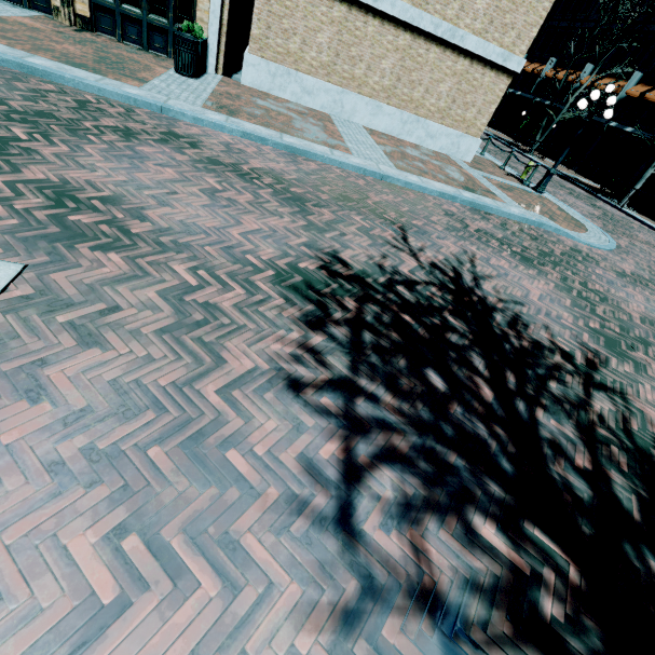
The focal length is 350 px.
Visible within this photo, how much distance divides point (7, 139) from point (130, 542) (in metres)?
5.33

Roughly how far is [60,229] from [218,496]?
123 inches

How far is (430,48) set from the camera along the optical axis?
11.7 m

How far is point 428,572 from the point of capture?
2111 mm

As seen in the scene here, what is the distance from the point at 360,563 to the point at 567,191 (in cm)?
2206

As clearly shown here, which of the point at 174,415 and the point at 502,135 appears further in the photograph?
the point at 502,135

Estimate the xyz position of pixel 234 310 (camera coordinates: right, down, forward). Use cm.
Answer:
(-90, -17, 331)

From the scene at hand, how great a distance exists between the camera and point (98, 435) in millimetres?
2087

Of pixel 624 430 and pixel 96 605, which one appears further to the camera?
pixel 624 430

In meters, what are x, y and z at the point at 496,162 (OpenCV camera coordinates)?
(8.26, -8.08, 17.05)

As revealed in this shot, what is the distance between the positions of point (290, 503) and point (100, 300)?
2260 mm

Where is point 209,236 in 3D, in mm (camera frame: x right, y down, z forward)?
(-1425, -1093, 4144)

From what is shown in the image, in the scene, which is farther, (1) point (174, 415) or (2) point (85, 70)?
(2) point (85, 70)

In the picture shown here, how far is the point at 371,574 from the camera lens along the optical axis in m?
2.01

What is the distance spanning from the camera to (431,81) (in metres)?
12.4

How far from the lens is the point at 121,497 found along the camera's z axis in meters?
1.89

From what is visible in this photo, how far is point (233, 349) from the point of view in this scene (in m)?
2.94

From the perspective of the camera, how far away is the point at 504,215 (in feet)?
31.5

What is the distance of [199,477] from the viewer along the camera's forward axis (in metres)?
2.09

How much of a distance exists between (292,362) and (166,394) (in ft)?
3.45

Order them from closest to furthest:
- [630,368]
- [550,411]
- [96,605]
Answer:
1. [96,605]
2. [550,411]
3. [630,368]

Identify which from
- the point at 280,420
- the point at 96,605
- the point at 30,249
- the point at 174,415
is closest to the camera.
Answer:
the point at 96,605

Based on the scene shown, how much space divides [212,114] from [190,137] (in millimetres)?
1534
